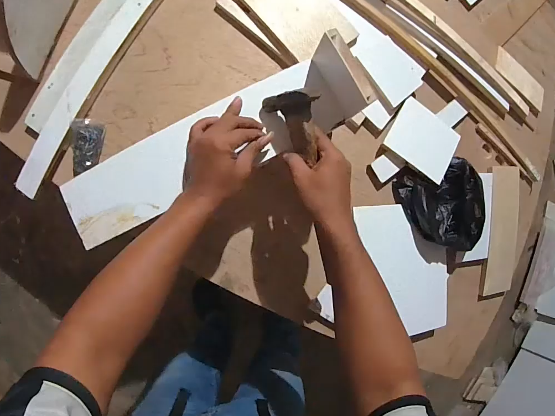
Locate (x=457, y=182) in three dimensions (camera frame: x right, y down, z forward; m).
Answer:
(0.367, -0.039, 0.623)

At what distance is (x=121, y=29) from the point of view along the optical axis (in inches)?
21.11

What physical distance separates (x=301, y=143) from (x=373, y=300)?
0.745 ft

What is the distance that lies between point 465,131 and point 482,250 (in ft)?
0.875

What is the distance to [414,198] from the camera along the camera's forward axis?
62.7 cm

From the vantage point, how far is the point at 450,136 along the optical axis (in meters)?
0.628

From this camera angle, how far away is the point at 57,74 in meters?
0.541

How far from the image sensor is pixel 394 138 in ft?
2.047

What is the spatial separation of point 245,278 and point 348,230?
0.870ft

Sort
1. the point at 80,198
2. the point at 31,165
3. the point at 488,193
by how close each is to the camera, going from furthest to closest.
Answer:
1. the point at 488,193
2. the point at 31,165
3. the point at 80,198

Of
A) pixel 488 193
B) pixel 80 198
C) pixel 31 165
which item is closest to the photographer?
pixel 80 198

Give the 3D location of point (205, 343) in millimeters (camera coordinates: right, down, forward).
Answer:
(-244, 493, 1133)

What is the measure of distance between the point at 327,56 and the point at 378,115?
0.206m

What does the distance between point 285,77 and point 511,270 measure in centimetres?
69.1

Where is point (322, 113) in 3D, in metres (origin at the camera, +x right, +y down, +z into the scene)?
(0.070, -0.143, 0.504)

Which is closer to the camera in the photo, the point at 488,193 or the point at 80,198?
the point at 80,198

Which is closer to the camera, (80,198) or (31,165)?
(80,198)

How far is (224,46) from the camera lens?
23.57 inches

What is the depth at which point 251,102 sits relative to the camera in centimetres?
48.6

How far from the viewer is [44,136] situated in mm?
527

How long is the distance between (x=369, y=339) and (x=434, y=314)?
0.324 m

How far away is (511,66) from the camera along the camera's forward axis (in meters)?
0.662
